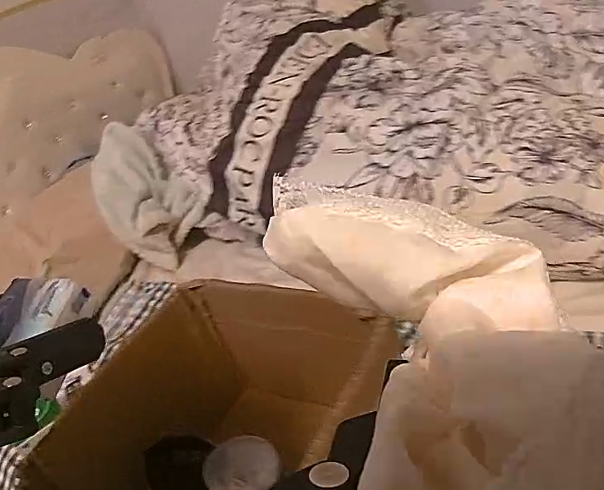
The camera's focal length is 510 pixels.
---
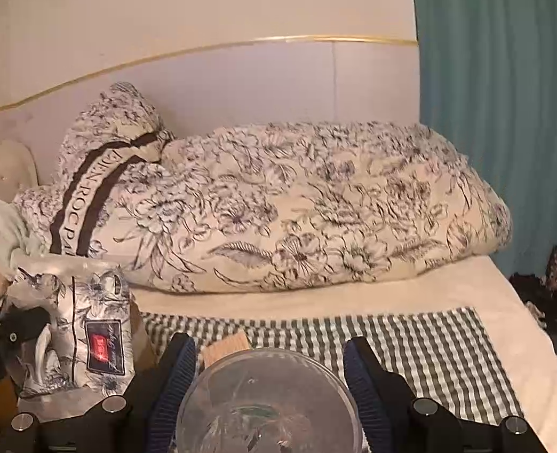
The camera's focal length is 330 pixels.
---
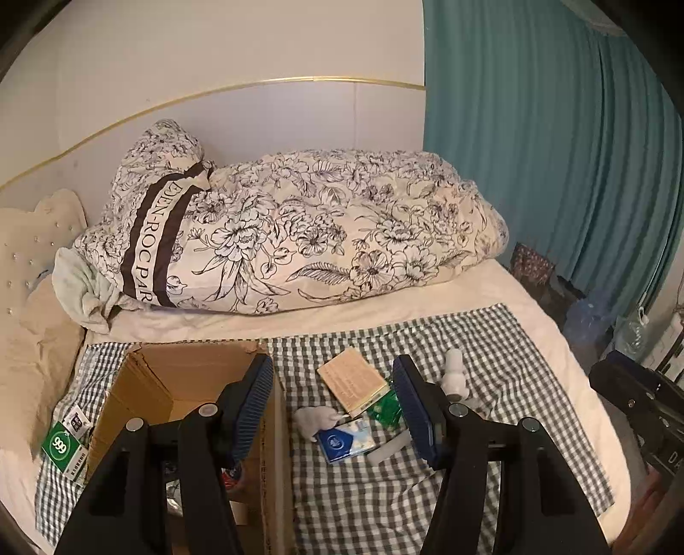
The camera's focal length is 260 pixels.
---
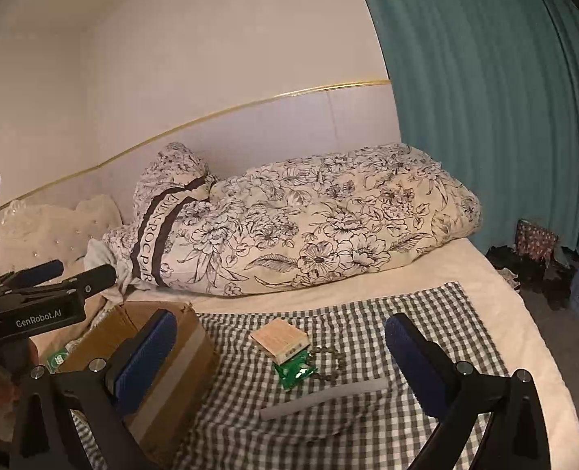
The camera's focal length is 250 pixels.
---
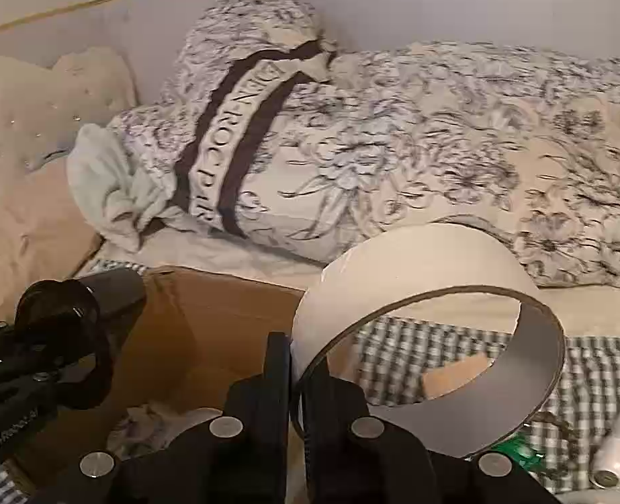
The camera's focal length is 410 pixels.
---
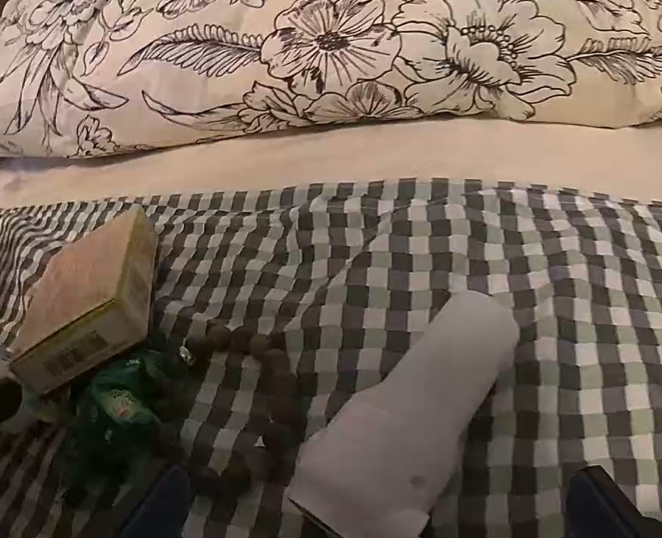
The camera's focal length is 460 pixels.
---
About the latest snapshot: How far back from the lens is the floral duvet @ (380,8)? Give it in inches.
12.0 inches
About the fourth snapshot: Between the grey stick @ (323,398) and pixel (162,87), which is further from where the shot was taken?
pixel (162,87)
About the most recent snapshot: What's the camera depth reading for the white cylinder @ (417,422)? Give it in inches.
5.1 inches
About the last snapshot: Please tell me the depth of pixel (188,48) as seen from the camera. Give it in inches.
13.1 inches
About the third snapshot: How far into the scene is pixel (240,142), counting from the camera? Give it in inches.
39.2 inches
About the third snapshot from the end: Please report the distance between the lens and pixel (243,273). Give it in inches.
24.5 inches
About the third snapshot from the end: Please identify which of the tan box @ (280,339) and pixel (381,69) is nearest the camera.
the tan box @ (280,339)
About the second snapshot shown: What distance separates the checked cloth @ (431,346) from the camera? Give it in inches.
17.9 inches
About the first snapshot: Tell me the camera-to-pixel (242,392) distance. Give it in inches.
21.3 inches
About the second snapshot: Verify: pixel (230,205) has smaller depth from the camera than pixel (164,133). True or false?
true
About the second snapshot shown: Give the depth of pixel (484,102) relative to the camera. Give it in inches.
44.4 inches
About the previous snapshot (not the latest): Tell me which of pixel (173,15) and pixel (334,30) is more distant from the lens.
pixel (173,15)
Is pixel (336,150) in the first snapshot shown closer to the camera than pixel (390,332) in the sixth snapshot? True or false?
false
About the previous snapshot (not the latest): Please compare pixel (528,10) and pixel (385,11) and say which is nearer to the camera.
pixel (528,10)
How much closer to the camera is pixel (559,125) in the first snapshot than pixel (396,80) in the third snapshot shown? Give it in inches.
13.5 inches
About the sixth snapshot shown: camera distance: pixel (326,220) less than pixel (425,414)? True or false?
false
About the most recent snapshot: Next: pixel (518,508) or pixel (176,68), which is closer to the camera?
pixel (518,508)
